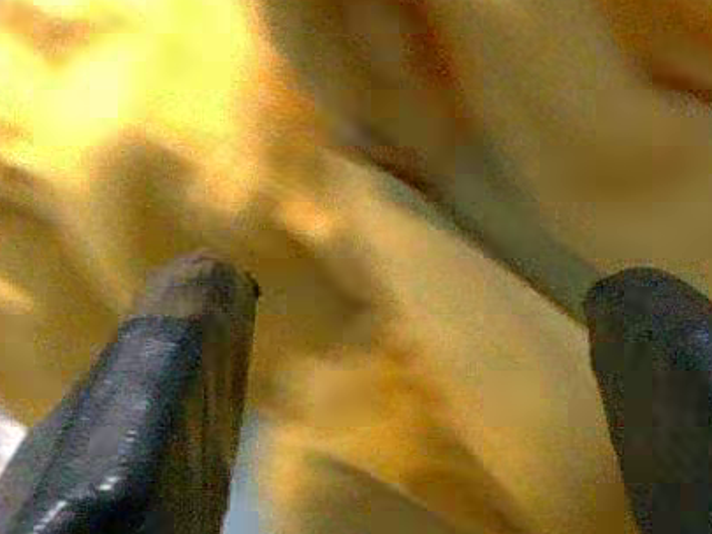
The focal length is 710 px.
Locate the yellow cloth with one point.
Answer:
(510, 199)

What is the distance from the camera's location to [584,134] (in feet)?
0.37

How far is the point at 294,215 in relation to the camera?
0.380 ft

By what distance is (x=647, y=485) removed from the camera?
0.255 ft

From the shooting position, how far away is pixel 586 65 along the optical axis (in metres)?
0.11

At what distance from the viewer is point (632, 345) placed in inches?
3.27

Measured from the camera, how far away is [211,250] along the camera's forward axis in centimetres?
12.5

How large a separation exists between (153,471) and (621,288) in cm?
6.3

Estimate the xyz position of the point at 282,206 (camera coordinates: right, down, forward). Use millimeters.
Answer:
(-12, -10, 116)

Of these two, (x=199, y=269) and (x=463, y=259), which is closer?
(x=199, y=269)

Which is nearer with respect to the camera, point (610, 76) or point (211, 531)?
point (211, 531)

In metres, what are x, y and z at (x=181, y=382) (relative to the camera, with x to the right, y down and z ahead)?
(-0.016, 0.011, 0.067)

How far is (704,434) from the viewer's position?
6.7 centimetres

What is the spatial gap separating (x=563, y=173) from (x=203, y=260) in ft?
0.19

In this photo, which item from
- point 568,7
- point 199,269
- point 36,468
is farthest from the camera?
point 568,7

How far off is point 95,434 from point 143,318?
0.01 metres

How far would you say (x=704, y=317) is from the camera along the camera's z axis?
0.07 metres
